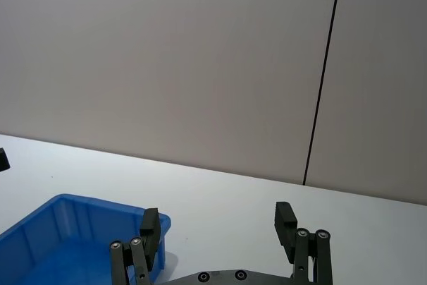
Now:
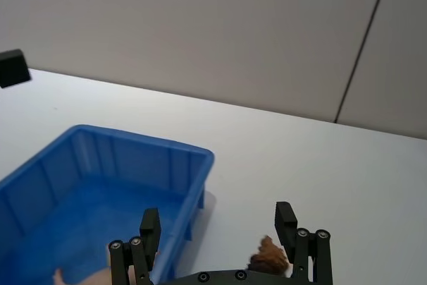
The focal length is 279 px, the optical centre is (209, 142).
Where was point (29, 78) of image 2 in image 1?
[9, 167]
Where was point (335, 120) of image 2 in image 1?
[303, 182]
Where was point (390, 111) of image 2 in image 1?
[349, 173]
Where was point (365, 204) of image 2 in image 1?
hidden
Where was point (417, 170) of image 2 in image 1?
[372, 228]
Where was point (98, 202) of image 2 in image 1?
[72, 263]
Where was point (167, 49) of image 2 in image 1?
[150, 123]
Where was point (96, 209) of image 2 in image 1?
[68, 271]
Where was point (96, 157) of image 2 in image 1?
[75, 222]
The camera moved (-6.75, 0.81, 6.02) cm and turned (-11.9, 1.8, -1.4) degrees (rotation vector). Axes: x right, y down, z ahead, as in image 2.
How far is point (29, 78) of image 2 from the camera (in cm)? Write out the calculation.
Same point in image 1: (9, 167)
Lens distortion: small
Corrected for the turn = (9, 167) rotated by (11.9, -1.8, 1.4) degrees = (-5, 104)
Shift in x = -5 − 29 = -34 px
Pixels from centre = -5 − 209 = -214 px
Depth = (focal length × move right − pixels from centre × move ahead) / shift = (279 × (-6.75) − (-214) × 6.02) / (-34) = (-1883.25 − (-1288.28)) / (-34) = -594.97 / (-34) = 17.5 cm
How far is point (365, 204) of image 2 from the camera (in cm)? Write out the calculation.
Same point in image 1: hidden, so can't triangulate
Depth ≈ 36.0 cm
